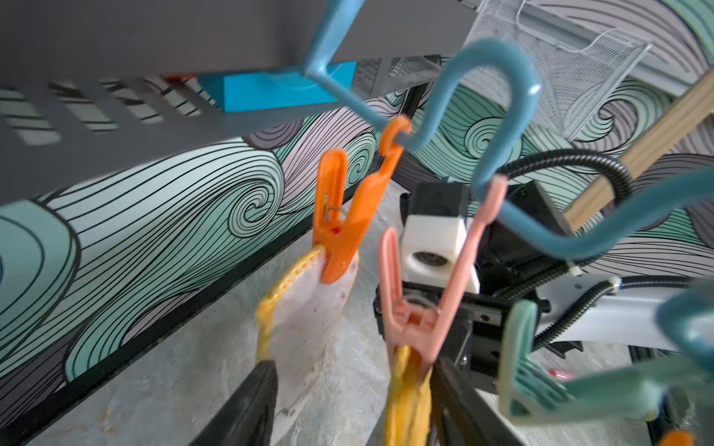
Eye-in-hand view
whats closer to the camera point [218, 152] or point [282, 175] Point [218, 152].
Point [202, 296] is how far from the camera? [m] About 0.398 m.
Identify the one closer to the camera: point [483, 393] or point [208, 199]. Point [208, 199].
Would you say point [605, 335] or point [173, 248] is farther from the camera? Point [173, 248].
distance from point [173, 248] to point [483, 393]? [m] About 0.503 m.
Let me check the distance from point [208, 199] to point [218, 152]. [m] About 0.063 m.
